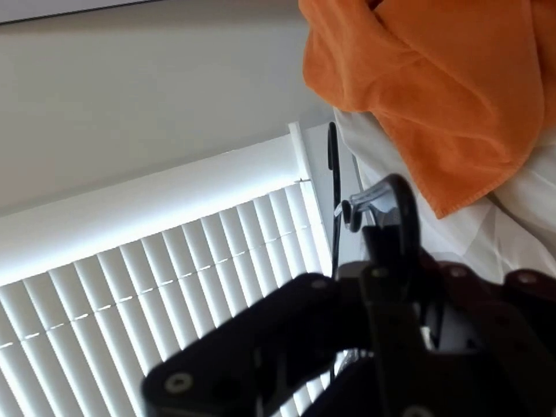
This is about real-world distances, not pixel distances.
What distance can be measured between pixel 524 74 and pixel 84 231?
80.6 cm

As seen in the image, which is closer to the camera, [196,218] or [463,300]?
[463,300]

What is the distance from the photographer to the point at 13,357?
0.833 meters

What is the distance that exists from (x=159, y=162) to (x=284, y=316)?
90.8cm

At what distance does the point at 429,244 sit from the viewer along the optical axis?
598mm

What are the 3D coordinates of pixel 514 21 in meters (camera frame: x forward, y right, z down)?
(0.375, 0.216, -0.171)

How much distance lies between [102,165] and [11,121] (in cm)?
17.7

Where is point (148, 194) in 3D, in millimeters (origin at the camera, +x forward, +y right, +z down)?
(919, -272, -29)

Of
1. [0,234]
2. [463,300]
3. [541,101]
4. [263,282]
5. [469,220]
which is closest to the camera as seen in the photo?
[463,300]

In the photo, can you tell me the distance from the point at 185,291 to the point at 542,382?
3.025 ft

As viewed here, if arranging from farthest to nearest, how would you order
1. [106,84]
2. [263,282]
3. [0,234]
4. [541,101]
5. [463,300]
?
[263,282] > [106,84] > [0,234] > [541,101] > [463,300]

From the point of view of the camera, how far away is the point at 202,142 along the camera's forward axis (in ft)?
3.281

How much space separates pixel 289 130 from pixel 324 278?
0.975 m

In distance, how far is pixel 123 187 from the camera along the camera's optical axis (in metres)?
0.903

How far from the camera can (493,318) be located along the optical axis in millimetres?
94

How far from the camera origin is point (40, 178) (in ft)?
2.898

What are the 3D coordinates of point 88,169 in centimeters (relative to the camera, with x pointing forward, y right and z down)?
(91.5, -39.1, -8.0)

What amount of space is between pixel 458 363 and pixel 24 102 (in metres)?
0.981

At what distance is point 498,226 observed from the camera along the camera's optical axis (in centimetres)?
48.7

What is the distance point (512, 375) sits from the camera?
0.248 feet

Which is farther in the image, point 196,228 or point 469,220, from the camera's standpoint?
point 196,228

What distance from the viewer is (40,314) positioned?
847 mm
